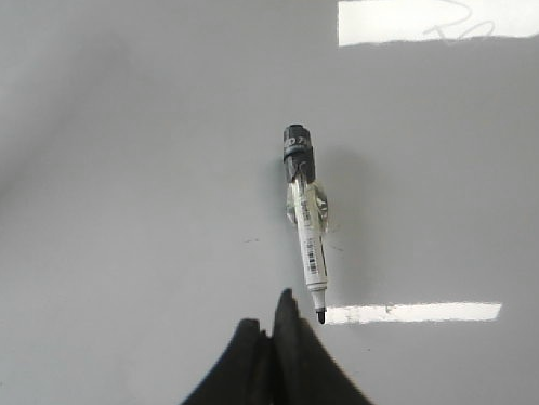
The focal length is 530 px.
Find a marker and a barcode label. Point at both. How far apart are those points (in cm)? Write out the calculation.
Marker: pixel (307, 199), depth ≈ 35.1 cm
Barcode label: pixel (310, 242), depth ≈ 34.8 cm
Offset in the image plane ≈ 2.8 cm
Depth offset = 35.1 − 34.8 = 0.3 cm
Straight-line distance = √(offset in the image plane² + depth offset²) = √(2.8² + 0.3²) = 2.8 cm
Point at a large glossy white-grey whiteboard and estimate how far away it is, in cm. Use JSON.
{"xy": [113, 229], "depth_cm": 38.0}
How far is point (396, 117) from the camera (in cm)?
39.3
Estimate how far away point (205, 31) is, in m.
0.416
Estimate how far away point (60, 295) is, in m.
0.370
